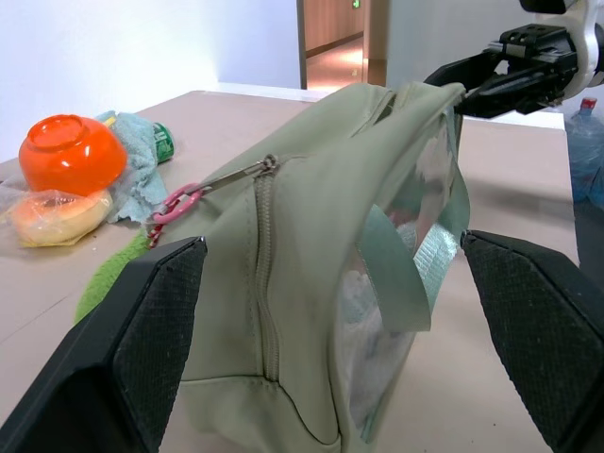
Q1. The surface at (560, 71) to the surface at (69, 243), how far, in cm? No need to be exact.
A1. 46 cm.

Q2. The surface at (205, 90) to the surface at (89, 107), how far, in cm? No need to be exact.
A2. 28 cm.

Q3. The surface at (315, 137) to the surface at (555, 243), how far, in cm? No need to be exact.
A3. 28 cm.

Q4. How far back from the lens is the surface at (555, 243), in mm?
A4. 342 mm.

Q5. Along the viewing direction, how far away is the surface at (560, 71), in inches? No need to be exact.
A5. 11 in.

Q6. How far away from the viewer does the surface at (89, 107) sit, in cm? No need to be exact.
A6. 68 cm.

